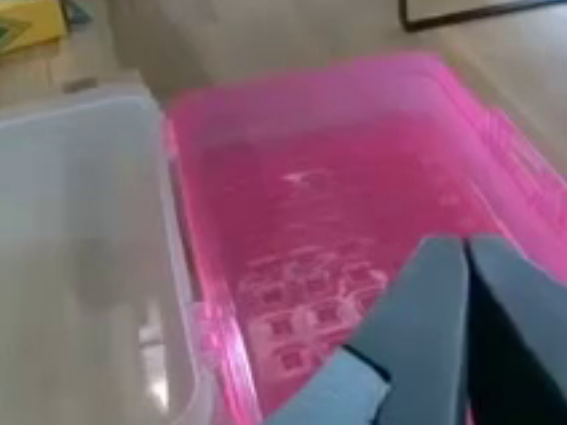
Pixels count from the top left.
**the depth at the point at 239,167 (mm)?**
roughly 406 mm

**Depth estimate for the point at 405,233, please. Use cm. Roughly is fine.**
roughly 35 cm

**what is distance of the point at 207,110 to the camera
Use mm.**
roughly 415 mm

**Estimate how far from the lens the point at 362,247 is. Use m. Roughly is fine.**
roughly 0.35 m

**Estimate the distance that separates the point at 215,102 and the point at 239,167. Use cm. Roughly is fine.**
roughly 3 cm

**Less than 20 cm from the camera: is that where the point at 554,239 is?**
no

